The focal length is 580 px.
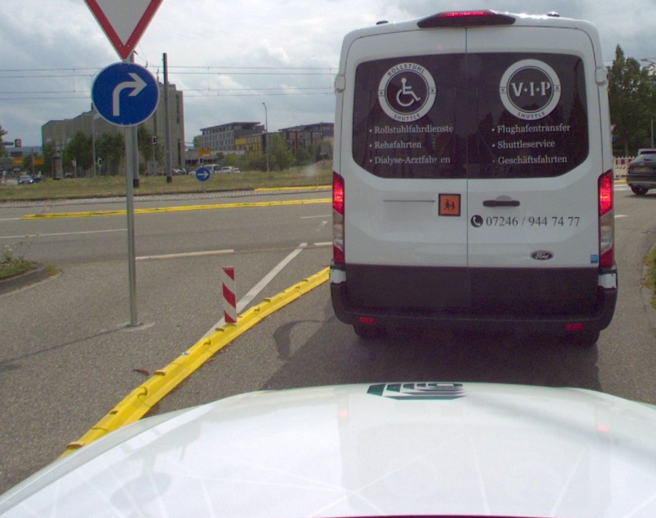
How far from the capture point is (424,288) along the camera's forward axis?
3.90 meters

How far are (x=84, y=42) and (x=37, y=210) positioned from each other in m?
16.6

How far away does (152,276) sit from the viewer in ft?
27.6

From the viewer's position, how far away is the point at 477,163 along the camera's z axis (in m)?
3.80

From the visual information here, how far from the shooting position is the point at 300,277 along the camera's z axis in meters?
7.67

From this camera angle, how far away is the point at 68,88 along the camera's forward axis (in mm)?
5555

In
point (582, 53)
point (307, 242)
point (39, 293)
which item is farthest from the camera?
point (307, 242)

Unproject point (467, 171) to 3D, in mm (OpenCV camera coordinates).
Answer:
(945, -565, 3768)

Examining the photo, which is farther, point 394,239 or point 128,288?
point 128,288

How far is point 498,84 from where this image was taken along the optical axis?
12.1 ft

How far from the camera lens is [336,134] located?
13.4 ft

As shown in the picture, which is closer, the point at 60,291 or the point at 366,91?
the point at 366,91

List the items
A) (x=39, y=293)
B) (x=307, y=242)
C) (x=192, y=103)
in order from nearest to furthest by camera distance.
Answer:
(x=192, y=103), (x=39, y=293), (x=307, y=242)

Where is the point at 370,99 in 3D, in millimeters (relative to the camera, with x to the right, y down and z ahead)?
(315, -1109, 4009)

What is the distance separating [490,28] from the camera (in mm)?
3714

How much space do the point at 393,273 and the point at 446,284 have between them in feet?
1.30

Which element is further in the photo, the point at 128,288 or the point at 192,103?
the point at 128,288

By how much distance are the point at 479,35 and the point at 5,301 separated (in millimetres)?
6186

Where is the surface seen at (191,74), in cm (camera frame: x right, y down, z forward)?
(-130, -179, 573)

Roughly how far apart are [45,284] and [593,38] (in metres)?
7.33

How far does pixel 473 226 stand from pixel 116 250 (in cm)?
852

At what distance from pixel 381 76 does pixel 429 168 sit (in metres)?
0.71

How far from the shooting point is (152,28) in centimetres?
570
